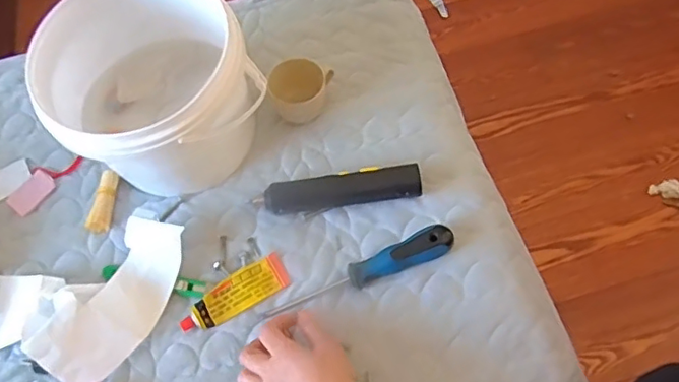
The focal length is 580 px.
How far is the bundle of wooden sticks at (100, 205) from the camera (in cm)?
64.6
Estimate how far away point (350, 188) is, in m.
0.599
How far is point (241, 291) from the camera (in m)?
0.577
